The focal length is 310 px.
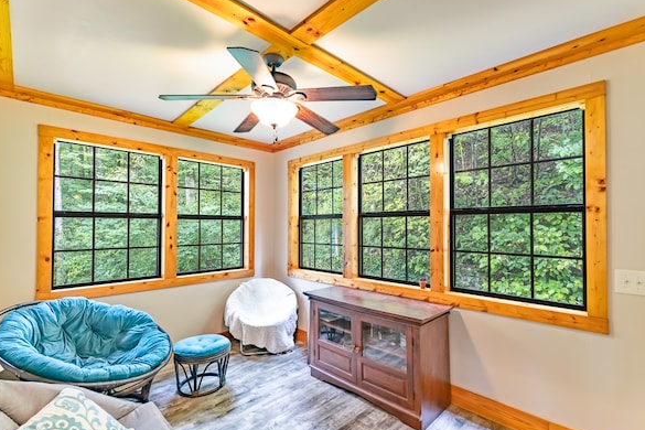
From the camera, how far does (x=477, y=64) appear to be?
2310 millimetres

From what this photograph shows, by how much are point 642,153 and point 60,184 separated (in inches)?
187

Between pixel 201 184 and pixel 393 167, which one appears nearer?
pixel 393 167

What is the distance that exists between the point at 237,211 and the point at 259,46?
2.66 meters

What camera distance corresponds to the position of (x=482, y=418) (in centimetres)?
239

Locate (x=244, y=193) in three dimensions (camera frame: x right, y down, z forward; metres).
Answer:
(-1.12, -0.30, 4.44)

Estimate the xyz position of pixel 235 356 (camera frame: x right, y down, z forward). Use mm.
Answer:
(-1016, 1660, 3576)

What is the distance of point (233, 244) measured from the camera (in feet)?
14.2

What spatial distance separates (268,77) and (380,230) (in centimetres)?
204

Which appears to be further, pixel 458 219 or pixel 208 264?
pixel 208 264

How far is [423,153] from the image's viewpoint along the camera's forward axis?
119 inches

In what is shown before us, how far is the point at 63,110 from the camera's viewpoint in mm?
3034

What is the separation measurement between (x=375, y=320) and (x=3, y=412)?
7.29 ft

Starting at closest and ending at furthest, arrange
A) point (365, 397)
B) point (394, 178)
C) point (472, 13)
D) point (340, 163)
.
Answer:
point (472, 13)
point (365, 397)
point (394, 178)
point (340, 163)

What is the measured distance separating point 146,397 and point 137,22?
2539 mm

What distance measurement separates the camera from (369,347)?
2.67 meters

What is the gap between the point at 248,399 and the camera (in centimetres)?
266

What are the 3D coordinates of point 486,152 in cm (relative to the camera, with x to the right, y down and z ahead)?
(139, -52, 258)

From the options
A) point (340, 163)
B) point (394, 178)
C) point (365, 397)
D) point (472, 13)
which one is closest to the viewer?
point (472, 13)

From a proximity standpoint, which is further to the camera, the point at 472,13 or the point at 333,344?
the point at 333,344

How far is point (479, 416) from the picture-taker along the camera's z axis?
7.91ft

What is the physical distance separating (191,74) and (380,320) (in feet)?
8.25

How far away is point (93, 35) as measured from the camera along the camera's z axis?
200 centimetres
